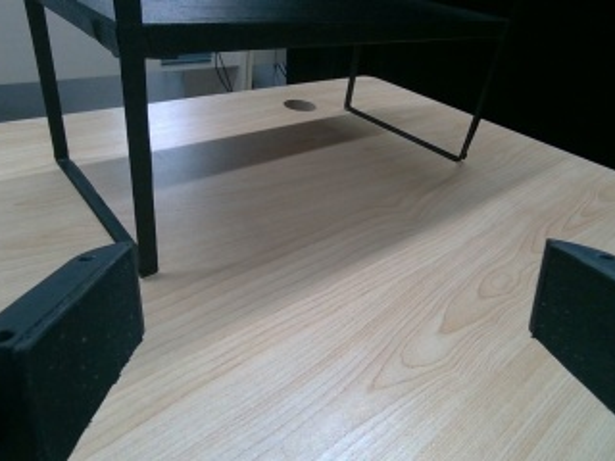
The surface at <516, 193>: how much farther than the surface at <45, 187>? [mm] Answer in JSON. -> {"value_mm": 162}
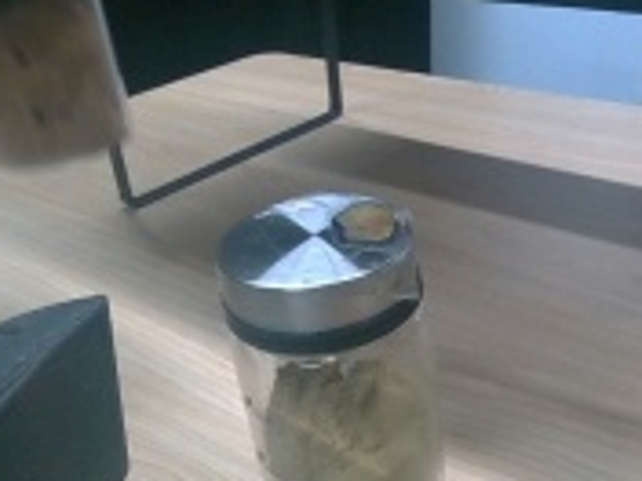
The surface at <512, 362>: how much farther than the surface at <5, 89>? [mm] Answer in JSON. -> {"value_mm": 63}
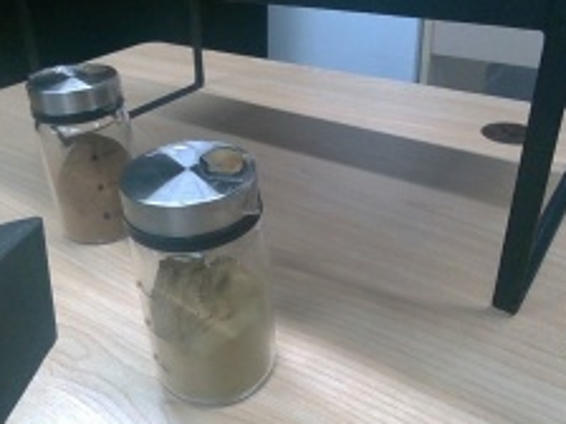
The surface at <1, 152>: how much farther than the surface at <218, 210>? [mm] Answer in JSON. -> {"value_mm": 367}
